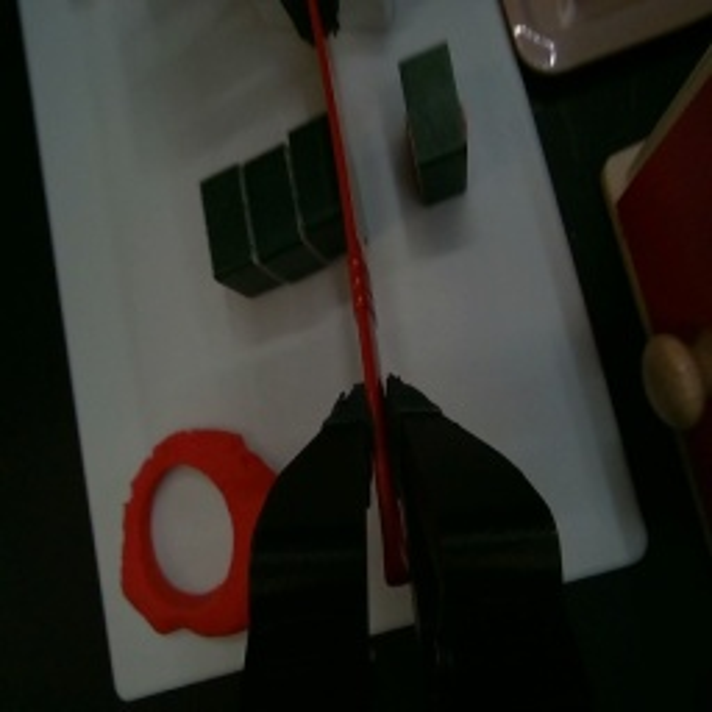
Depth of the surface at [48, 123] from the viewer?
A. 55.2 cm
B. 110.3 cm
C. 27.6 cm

C. 27.6 cm

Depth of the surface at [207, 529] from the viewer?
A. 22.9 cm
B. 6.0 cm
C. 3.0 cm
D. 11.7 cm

A. 22.9 cm

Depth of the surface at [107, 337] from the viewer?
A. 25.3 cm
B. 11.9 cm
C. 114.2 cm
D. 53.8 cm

A. 25.3 cm

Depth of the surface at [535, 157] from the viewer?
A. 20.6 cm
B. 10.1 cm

A. 20.6 cm

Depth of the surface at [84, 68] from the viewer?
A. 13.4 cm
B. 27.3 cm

B. 27.3 cm

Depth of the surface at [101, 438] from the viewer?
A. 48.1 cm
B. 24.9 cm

B. 24.9 cm

